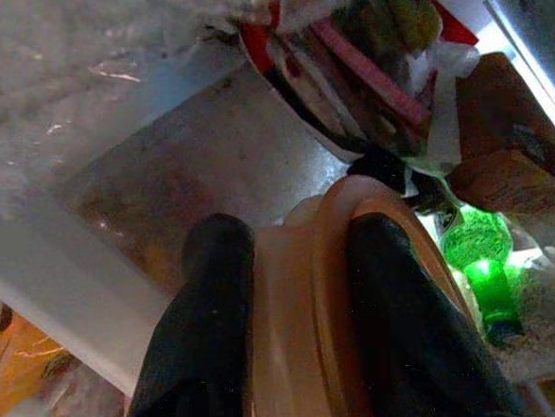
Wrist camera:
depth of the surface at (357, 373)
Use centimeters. 7.1 centimeters or so.
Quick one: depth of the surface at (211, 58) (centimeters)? It's 26.4 centimeters away.
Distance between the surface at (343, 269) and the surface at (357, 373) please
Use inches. Around 0.9 inches, point to point.
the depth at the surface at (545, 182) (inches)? Maybe 10.9 inches.
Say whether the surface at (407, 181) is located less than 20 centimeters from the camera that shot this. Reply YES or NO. NO
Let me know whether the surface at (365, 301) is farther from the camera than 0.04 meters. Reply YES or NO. YES
